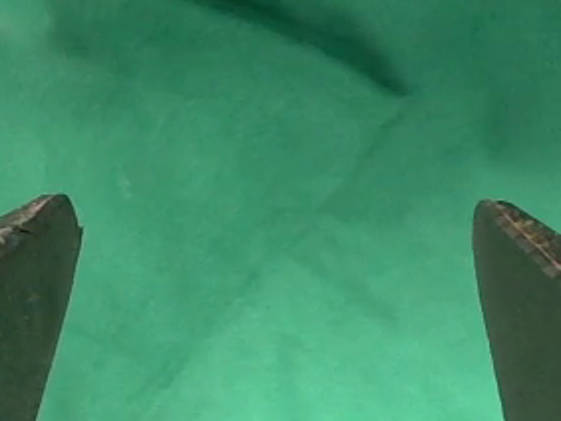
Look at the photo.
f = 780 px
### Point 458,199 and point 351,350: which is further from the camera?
Point 351,350.

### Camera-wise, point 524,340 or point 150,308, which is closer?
Point 524,340.

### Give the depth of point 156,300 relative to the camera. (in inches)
8.9 in.

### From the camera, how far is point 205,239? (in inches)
8.2 in.

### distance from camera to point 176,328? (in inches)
9.0 in.

